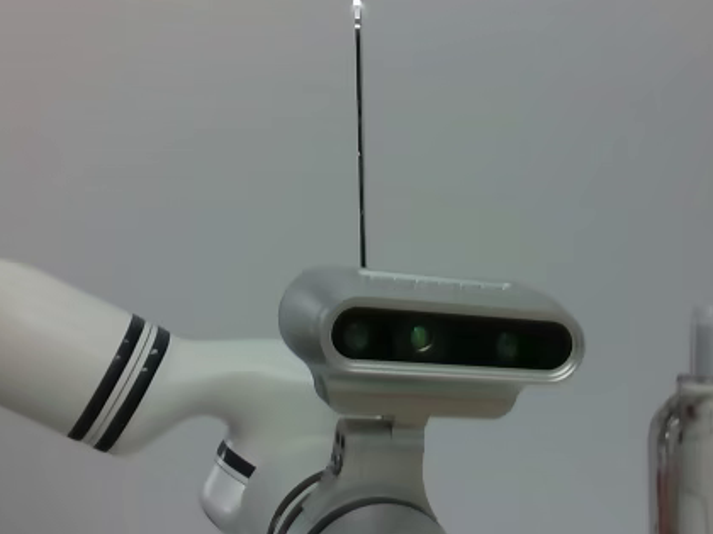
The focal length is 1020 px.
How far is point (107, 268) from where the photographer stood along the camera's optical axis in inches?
30.02

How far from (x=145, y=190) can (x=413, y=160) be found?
0.197m

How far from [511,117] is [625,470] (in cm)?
28.9

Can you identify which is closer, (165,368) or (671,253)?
(165,368)

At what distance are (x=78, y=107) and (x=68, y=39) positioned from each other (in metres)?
0.047

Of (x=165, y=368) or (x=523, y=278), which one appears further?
(x=523, y=278)

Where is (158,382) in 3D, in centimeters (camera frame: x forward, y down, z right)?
(46.7, 5.2, -8.8)

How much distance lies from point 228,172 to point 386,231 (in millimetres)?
124

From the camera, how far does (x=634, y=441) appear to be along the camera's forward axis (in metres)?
0.793

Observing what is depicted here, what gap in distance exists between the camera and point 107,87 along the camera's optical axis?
0.754m

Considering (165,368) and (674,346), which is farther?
(674,346)

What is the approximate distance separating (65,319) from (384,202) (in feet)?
1.161

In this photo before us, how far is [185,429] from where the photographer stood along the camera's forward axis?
0.772 meters

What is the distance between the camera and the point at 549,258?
780mm

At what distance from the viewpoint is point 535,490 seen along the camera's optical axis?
0.792 metres

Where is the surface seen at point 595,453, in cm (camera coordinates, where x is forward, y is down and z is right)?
(79.2, 14.6, 18.6)

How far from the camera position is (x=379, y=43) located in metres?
0.764

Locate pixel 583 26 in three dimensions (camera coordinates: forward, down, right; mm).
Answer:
(770, -181, 170)

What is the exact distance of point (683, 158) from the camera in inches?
30.72

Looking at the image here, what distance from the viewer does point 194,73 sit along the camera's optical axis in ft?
2.483

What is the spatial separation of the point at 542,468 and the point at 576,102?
28.4cm
